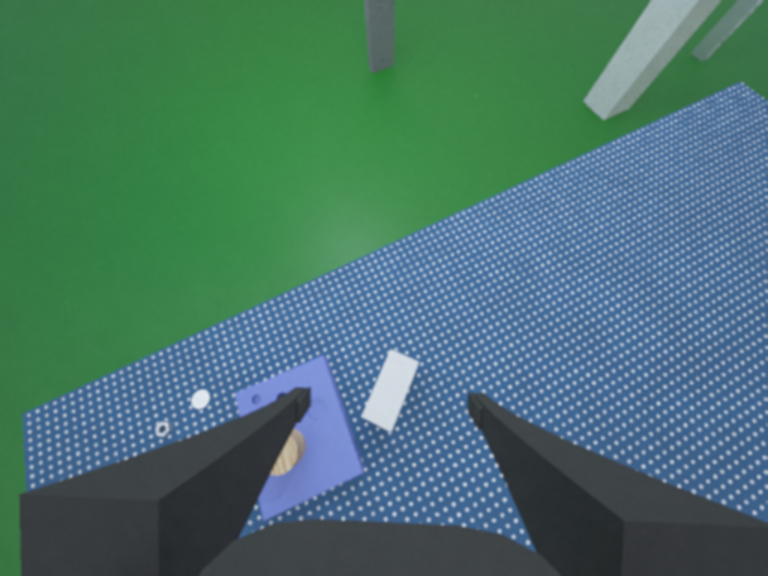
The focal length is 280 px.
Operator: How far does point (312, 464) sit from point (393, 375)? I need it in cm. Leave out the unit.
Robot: 12.0
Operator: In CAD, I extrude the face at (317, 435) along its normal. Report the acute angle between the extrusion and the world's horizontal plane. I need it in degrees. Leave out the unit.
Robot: 90
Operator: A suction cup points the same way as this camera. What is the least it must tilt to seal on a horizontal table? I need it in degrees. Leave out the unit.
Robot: 19
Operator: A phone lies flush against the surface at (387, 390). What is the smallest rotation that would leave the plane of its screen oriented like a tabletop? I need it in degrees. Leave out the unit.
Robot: 0
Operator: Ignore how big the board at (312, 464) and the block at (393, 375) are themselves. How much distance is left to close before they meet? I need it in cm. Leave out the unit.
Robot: 2.1
